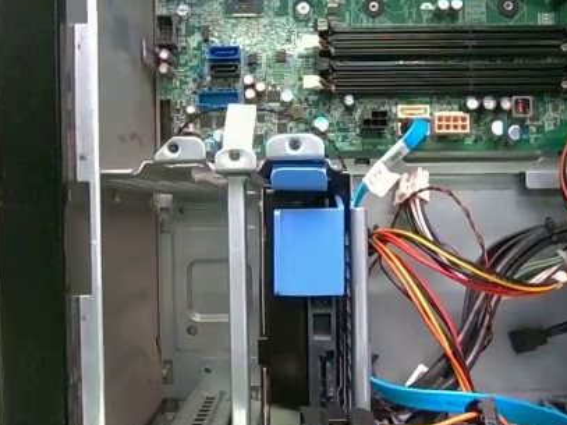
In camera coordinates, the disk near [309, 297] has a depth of 0.170 m.
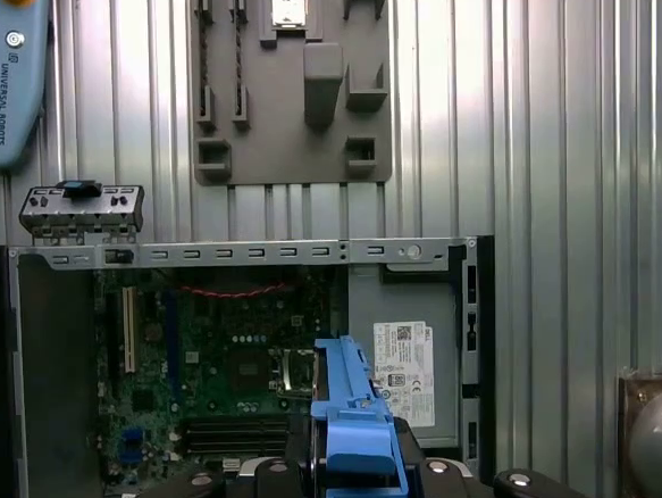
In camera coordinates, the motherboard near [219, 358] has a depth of 0.459 m.
